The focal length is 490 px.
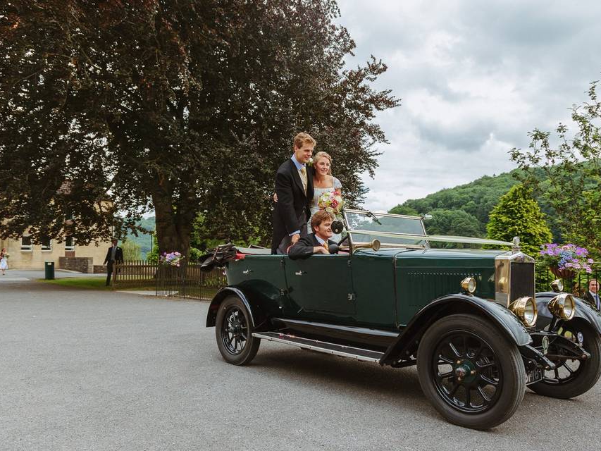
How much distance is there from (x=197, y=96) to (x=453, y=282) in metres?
15.3

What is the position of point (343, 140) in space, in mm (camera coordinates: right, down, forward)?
(1489, -2937, 16764)

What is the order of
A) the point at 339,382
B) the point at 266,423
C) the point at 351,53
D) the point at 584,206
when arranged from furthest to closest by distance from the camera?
the point at 351,53 → the point at 584,206 → the point at 339,382 → the point at 266,423

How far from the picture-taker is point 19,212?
16.6 m

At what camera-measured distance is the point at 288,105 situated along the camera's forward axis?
642 inches

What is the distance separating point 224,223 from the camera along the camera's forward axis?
1596 cm

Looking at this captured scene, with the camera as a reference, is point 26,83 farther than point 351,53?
No

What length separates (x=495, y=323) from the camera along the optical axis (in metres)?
3.50

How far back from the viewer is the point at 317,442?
3297 mm

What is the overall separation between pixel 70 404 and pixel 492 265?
12.1 ft

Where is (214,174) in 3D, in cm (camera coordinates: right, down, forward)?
(-275, -164, 1564)

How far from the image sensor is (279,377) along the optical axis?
17.0 ft

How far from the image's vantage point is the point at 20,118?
1622cm

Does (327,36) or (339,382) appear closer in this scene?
(339,382)

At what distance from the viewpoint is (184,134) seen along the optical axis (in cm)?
1598

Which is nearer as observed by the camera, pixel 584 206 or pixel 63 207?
pixel 584 206

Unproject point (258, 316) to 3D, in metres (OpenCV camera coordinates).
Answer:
(-0.49, 1.05, 5.66)

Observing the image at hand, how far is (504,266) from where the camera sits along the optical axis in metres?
3.77

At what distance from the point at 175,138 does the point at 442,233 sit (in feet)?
38.0

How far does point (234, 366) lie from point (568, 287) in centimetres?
632

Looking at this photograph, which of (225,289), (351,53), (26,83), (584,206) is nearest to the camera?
(225,289)

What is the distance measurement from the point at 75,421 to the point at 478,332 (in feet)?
10.2

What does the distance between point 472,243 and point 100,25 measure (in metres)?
13.4
